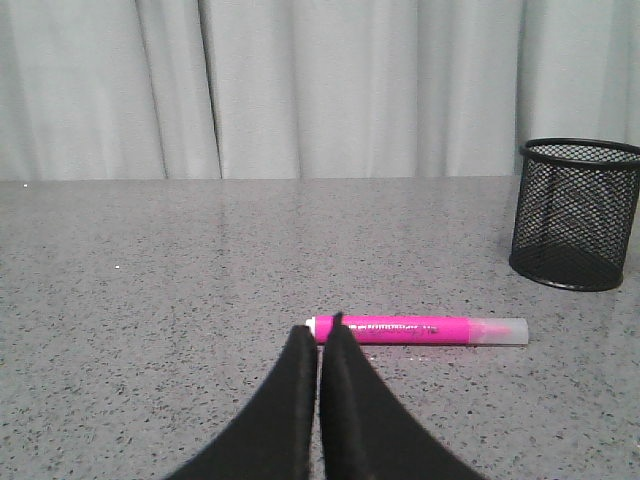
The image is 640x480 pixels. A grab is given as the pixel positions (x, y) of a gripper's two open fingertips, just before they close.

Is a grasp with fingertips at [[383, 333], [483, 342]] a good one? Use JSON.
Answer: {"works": false, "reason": "too_narrow"}

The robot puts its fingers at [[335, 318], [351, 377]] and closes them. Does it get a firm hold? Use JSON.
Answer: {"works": false, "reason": "off_balance"}

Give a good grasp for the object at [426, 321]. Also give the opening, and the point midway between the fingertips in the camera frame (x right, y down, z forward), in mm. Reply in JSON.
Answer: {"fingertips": [[426, 314], [453, 365]], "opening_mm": 54, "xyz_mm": [72, 71, 300]}

